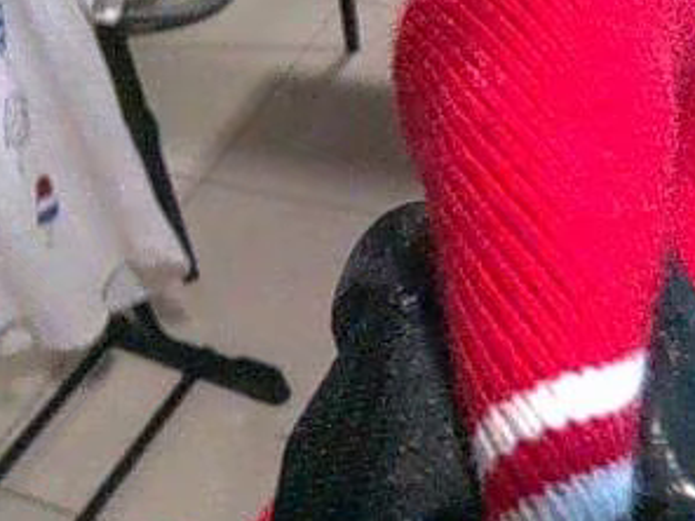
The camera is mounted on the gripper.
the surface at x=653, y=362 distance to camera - 6.0 cm
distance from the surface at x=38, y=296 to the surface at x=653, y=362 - 102.0 cm
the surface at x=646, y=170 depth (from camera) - 6.3 cm
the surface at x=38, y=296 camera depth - 102.3 cm
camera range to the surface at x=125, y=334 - 124.8 cm
